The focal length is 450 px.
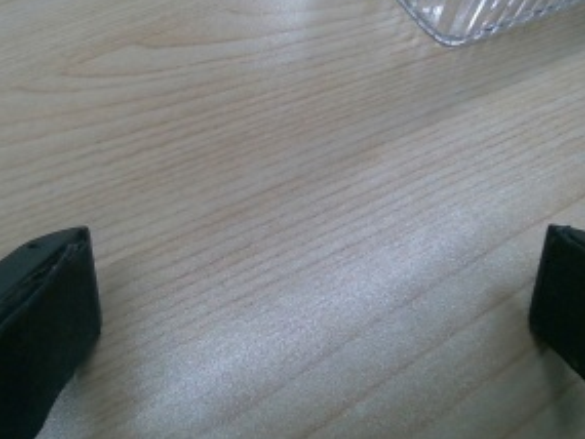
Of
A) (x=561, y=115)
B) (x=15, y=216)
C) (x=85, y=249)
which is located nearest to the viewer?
(x=85, y=249)

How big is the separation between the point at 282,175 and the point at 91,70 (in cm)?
6.7

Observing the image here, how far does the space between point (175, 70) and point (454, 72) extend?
0.273ft

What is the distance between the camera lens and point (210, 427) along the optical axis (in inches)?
3.56

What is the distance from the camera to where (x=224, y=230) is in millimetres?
109

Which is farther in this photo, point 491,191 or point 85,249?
point 491,191

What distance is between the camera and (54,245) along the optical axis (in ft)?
0.240

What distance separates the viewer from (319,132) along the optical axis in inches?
4.86

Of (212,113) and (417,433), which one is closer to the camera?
(417,433)

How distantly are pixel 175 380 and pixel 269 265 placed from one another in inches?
1.30

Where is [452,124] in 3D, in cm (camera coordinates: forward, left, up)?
(12.7, -4.5, 2.7)

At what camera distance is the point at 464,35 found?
137 millimetres

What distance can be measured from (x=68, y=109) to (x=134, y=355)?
0.238ft

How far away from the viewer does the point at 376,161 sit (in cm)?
12.0

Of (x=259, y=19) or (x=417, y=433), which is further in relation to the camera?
(x=259, y=19)

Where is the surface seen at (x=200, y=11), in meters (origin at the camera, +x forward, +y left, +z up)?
(0.141, 0.030, 0.067)

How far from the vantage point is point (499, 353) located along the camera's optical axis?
100 millimetres

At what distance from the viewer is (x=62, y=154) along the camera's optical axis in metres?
0.116

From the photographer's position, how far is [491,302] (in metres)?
0.105

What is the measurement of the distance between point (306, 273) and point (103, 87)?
0.264ft

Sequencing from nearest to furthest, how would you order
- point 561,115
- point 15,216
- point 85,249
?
point 85,249 < point 15,216 < point 561,115

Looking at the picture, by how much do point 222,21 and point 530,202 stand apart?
0.342ft

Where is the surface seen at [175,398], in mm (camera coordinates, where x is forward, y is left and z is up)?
(92, 25, -38)
